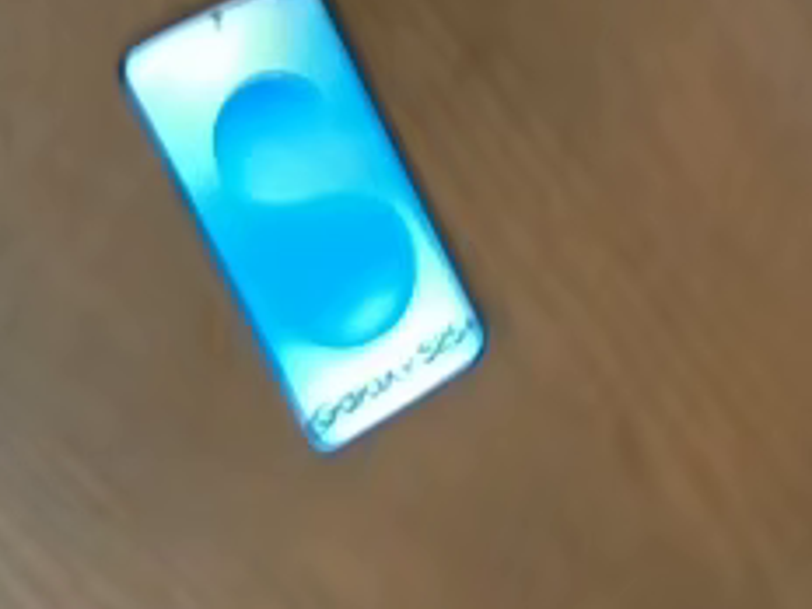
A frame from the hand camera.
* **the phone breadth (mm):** 73
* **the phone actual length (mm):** 155
